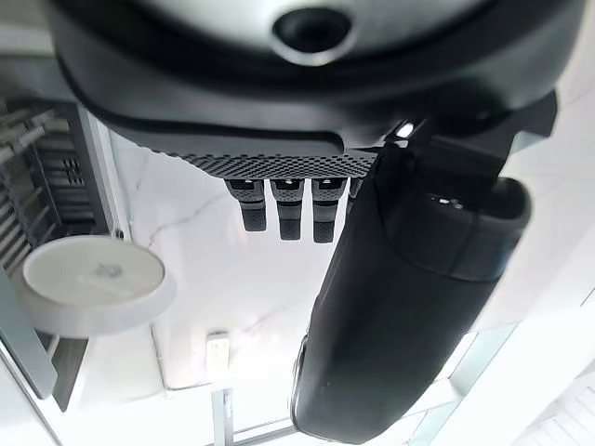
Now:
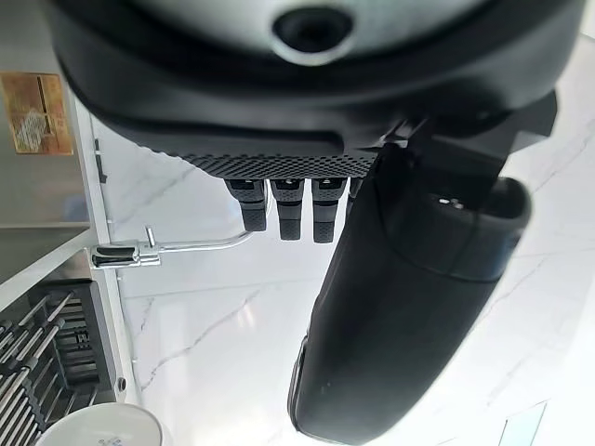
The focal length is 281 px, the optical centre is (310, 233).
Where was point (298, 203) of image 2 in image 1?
on the gripper
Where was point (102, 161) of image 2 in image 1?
out of view
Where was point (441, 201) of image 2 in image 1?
on the gripper
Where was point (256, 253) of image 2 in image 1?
hidden
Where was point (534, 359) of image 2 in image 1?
[512, 281]
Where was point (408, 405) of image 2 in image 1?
on the gripper
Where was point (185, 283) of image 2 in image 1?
hidden
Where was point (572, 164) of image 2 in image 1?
out of view
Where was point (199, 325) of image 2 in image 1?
[198, 202]
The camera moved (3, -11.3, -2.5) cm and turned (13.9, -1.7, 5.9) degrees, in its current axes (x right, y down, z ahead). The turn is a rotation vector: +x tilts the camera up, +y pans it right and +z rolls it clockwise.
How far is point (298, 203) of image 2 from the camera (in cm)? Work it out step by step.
Match in image 1: it moves with the camera, so can't triangulate
Estimated depth: about 17.8 cm
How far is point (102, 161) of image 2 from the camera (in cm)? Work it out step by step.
Match in image 1: out of view, so can't triangulate
Estimated depth: about 53.4 cm
